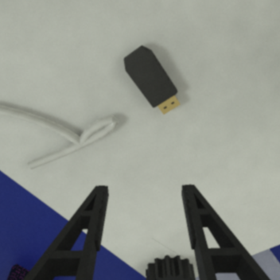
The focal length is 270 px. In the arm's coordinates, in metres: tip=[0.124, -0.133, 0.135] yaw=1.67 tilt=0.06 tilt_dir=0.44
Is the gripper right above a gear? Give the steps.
Gear: at (170, 275)
Spot straight below the gripper: (141, 97)
Gap right in the image ≈ 0.028 m
Gap up in the image ≈ -0.194 m
Image right, in the arm's axes = (cos(yaw), sin(yaw)) = (cos(1.67), sin(1.67)) = (-0.099, 0.995)
Image up, in the arm's axes = (-sin(yaw), cos(yaw)) = (-0.995, -0.099)
Move = gap right × image right + gap up × image up = 0.028 × (-0.099, 0.995) + (-0.194) × (-0.995, -0.099) = (0.190, 0.047) m
Target = tip + move = (0.124, -0.133) + (0.190, 0.047) = (0.314, -0.086) m
Length of the move = √(0.190² + 0.047²) = 0.196 m
Lined up (within 0.02 m)? 0.196 ≥ 0.02, so no
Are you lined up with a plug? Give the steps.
Plug: at (151, 79)
Spot straight below the gripper: (141, 97)
Gap right in the image ≈ 0.007 m
Gap up in the image ≈ 0.015 m
Image right, in the arm's axes = (cos(yaw), sin(yaw)) = (cos(1.67), sin(1.67)) = (-0.099, 0.995)
Image up, in the arm's axes = (-sin(yaw), cos(yaw)) = (-0.995, -0.099)
Move = gap right × image right + gap up × image up = 0.007 × (-0.099, 0.995) + 0.015 × (-0.995, -0.099) = (-0.016, 0.005) m
Target = tip + move = (0.124, -0.133) + (-0.016, 0.005) = (0.108, -0.128) m
Length of the move = √((-0.016)² + 0.005²) = 0.017 m
Lined up (within 0.02 m)? 0.017 < 0.02, so yes
